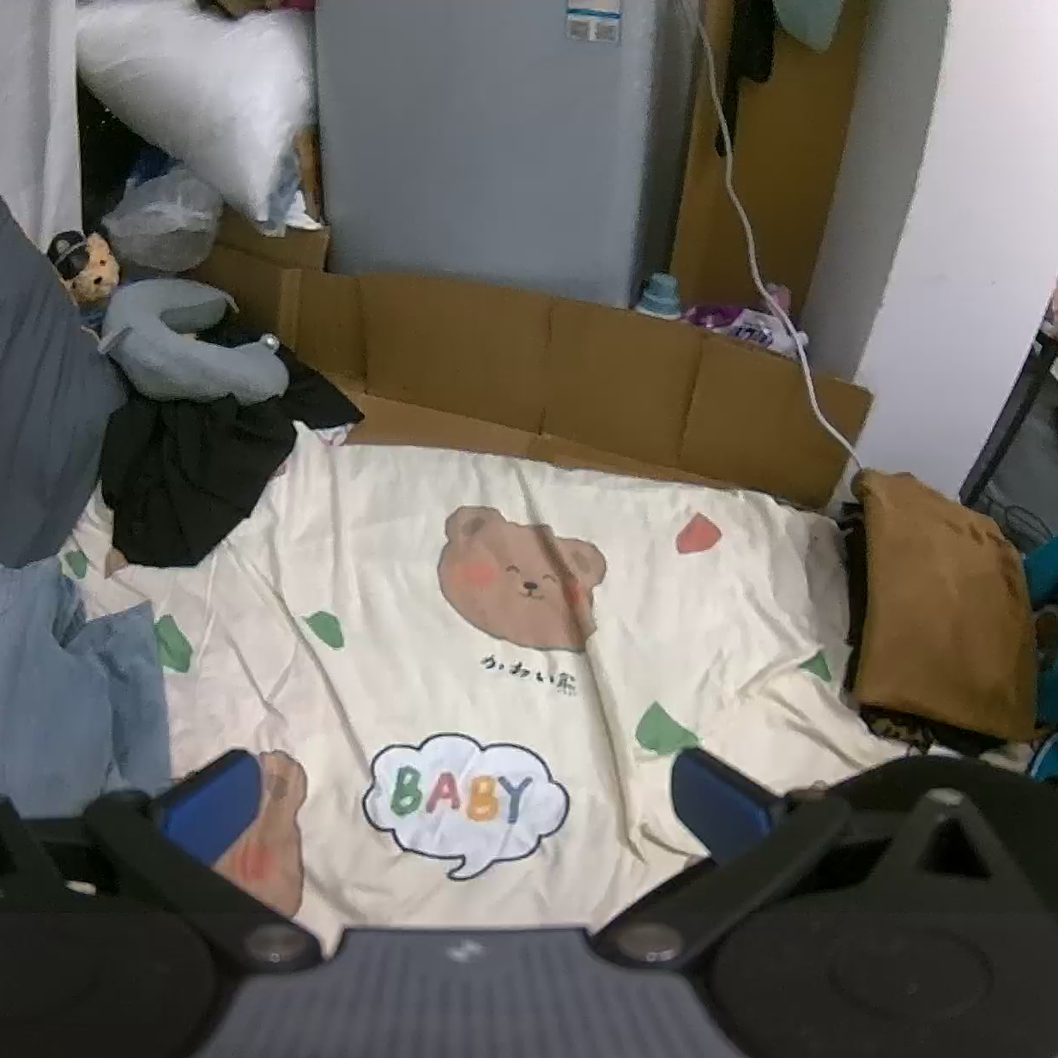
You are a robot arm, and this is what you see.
The speech bubble is approximately 17.7cm in width.
From the grey neck pillow at pixel x=168, y=365 to the speech bubble at pixel x=463, y=800 it is 62.8cm.
For the speech bubble versus the white bedsheet at pixel x=478, y=656, the deeper object is the white bedsheet.
Along the camera's viewing axis, the brown garment at pixel x=945, y=649 is 55.0cm out.
The grey neck pillow lies at roughly 69.8cm from the camera.
